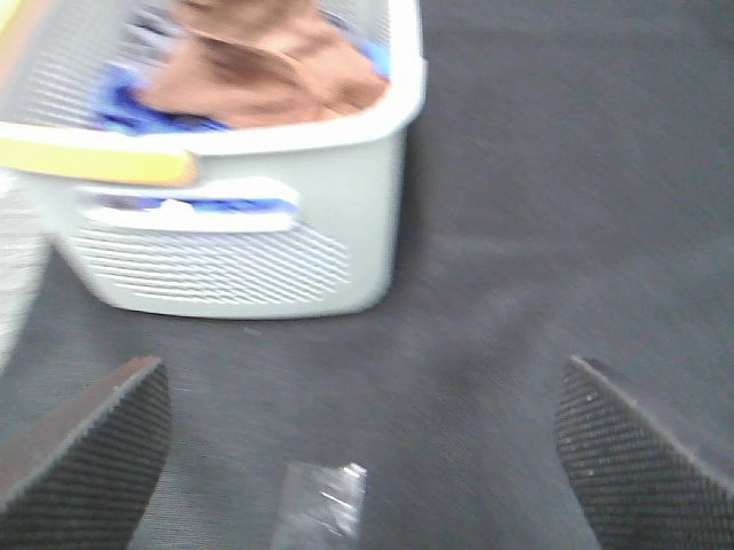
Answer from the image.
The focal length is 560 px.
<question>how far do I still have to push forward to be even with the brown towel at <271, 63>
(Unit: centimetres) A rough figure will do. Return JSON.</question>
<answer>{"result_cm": 39}</answer>
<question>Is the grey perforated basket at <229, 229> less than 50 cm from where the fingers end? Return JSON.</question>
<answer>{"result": true}</answer>
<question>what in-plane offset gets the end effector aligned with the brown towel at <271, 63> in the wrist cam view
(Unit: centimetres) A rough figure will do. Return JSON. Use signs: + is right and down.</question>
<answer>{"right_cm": -7, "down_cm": -5}</answer>
